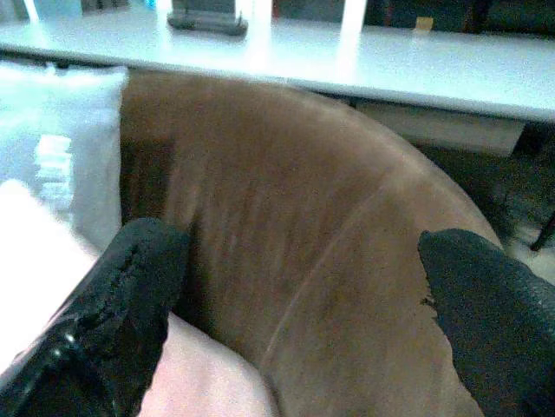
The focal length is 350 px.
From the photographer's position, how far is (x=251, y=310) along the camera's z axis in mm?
437

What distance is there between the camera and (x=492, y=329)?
71mm

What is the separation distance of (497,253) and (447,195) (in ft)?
0.79

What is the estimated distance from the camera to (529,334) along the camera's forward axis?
0.06 m

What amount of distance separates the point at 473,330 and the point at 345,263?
279 millimetres

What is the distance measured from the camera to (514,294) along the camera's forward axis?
6.7 cm

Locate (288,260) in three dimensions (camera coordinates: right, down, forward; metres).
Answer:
(0.011, 0.064, 0.402)

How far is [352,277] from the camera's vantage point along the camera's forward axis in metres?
0.34

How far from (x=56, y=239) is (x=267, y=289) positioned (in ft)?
0.74

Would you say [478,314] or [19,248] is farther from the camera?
[19,248]

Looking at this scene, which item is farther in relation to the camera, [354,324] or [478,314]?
[354,324]

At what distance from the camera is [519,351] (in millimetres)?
64

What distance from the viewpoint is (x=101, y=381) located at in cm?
6.0

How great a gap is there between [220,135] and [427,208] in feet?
0.86

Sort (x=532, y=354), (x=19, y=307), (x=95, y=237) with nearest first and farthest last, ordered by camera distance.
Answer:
(x=532, y=354), (x=19, y=307), (x=95, y=237)

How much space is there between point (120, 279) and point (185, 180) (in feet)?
1.33

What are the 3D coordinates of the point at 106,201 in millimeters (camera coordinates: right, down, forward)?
(-192, -4, 388)

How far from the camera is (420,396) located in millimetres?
249

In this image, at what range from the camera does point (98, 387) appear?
6.0 centimetres

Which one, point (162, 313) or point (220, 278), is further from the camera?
point (220, 278)

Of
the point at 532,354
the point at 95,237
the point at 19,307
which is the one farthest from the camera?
the point at 95,237

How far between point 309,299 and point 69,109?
33.8 centimetres

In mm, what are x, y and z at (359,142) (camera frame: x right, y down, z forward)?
(86, -67, 372)
